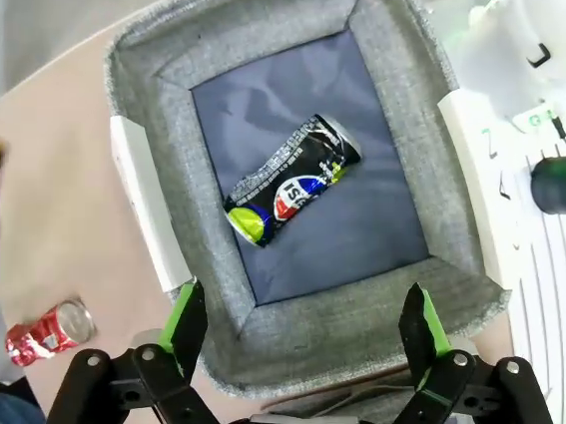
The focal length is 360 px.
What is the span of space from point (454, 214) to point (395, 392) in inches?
6.07

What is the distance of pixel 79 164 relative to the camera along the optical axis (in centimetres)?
34.6

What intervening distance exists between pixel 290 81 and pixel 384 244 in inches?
6.44

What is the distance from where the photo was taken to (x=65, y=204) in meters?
0.351

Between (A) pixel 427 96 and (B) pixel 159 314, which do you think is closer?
(A) pixel 427 96

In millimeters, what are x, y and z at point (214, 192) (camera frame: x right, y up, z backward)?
(-61, 18, -315)

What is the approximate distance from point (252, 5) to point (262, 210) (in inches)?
6.50

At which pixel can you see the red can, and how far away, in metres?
(48,331), 0.311 metres

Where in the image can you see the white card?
(145, 208)

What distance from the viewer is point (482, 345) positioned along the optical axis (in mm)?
304

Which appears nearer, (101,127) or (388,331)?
(388,331)

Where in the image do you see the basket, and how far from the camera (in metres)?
(158, 74), 0.297 metres

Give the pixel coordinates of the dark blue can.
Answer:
(291, 179)

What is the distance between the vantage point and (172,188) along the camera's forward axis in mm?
286

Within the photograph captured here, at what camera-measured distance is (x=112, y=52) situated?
22.6cm

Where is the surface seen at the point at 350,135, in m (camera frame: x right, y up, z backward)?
(0.058, 0.065, -0.300)

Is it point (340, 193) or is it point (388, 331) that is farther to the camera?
point (340, 193)

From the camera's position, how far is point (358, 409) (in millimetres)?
261

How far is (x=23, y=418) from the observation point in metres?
0.430

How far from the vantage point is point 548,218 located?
418 millimetres

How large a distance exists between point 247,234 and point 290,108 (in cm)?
11.8
